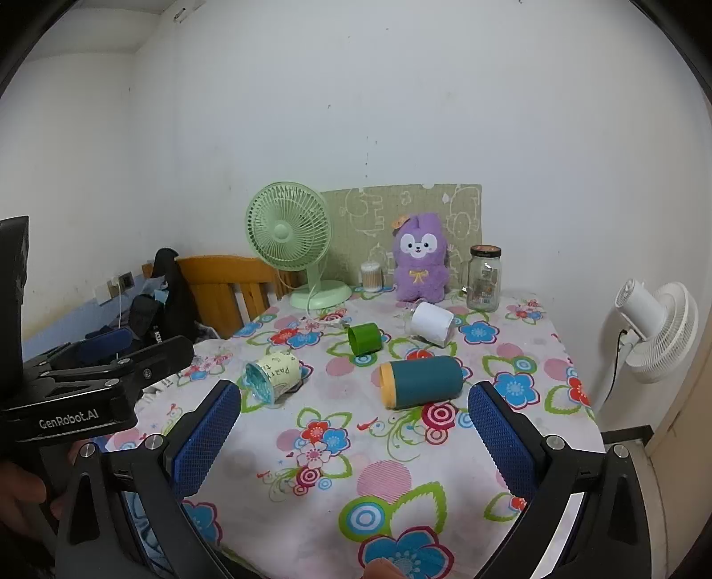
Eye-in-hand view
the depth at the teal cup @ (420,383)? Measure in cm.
33.2 centimeters
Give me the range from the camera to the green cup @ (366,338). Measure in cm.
46.6 centimeters
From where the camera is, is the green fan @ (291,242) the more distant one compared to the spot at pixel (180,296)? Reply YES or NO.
NO
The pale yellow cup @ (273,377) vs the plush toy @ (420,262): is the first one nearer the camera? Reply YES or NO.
YES
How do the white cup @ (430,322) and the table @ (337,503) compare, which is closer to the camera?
the table
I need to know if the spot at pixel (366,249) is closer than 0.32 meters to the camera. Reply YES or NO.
NO
